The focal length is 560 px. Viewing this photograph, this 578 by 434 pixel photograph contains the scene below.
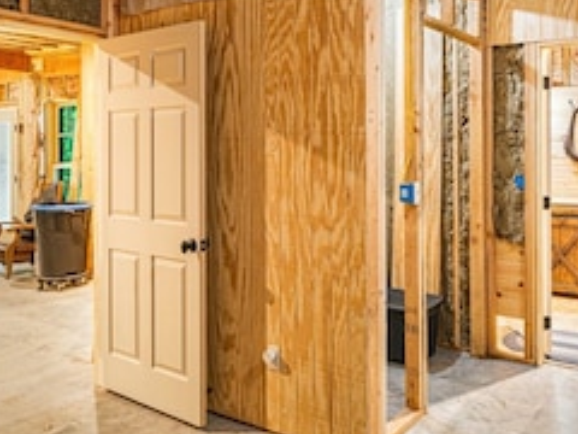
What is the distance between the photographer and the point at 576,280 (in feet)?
16.5

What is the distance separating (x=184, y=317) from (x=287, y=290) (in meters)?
0.64

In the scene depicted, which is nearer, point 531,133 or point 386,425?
point 386,425

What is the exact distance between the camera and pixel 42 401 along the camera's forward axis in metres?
3.78

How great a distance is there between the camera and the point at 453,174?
3.93 meters

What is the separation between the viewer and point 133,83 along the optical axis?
136 inches

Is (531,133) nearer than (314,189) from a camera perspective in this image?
No

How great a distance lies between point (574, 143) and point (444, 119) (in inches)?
93.6

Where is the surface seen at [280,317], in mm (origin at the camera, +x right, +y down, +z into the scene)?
(-4, 488, 3011)

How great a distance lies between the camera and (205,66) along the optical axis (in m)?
3.06

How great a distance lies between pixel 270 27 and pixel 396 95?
1.60m

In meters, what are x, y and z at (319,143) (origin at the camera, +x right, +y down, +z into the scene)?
(0.17, -0.37, 2.72)

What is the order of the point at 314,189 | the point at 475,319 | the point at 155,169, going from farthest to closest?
the point at 475,319 → the point at 155,169 → the point at 314,189

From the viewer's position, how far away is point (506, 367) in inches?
147

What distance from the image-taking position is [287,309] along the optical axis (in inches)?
117

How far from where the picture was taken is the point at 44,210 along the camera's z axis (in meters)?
6.40

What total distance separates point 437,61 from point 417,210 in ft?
4.81

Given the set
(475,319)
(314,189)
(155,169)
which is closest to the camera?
(314,189)

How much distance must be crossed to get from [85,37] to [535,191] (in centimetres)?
306

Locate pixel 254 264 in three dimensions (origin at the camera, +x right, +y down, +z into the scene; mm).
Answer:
(-144, 225, 3099)

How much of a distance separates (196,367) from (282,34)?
1.79 meters

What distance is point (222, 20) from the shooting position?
307 centimetres

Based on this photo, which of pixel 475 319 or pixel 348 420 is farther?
pixel 475 319
